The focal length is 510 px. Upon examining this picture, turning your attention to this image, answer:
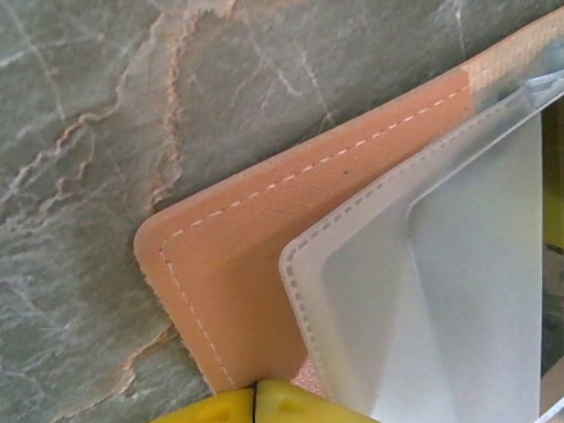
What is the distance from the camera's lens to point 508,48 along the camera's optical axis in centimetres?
8.9

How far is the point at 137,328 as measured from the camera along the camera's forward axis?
0.254ft

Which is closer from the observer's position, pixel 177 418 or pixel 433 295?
pixel 177 418

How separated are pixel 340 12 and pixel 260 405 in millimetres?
61

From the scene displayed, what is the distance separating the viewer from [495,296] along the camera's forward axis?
10.6 cm

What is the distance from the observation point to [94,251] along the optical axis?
0.228 feet

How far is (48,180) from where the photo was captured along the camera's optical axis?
0.208ft

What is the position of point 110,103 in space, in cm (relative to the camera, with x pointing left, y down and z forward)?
(2.2, -1.4, 6.3)

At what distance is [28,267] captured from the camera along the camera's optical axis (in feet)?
0.217

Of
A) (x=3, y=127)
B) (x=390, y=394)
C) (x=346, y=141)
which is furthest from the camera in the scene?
(x=390, y=394)

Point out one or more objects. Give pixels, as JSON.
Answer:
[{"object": "clear sleeve", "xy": [414, 296]}]

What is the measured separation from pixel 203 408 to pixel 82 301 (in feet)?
0.082

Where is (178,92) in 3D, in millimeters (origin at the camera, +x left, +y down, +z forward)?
(14, -16, 67)

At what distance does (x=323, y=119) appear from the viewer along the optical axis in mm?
79

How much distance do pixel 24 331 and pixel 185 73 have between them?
43 millimetres

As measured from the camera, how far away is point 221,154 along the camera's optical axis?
0.073 meters

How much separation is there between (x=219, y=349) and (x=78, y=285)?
0.085ft
